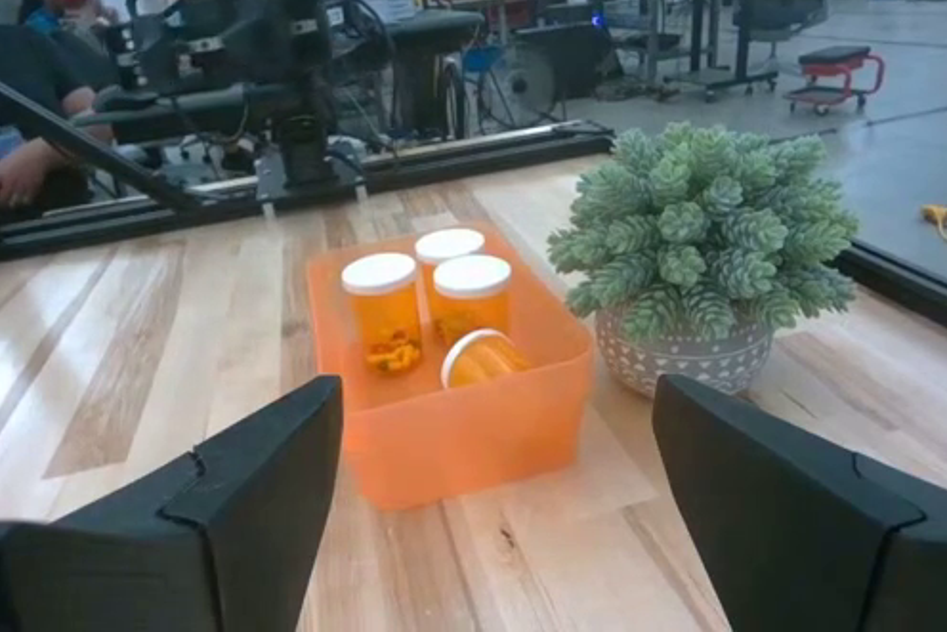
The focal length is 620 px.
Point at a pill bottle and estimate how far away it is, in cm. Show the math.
Location: (382, 275)
Edge pixels: (378, 255), (385, 373)
Span in pixels = sqrt((385 - 378)^2 + (373 - 255)^2) = 118 px
Physical span: about 7.3 cm
Distance from the camera = focal length * physical span / span in pixels = 620 * 7.3 / 118 = 38.4 cm
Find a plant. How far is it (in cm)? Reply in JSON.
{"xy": [703, 237], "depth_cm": 29.0}
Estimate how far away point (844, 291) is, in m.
0.297
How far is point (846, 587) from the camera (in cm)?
6.2
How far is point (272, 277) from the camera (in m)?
0.557
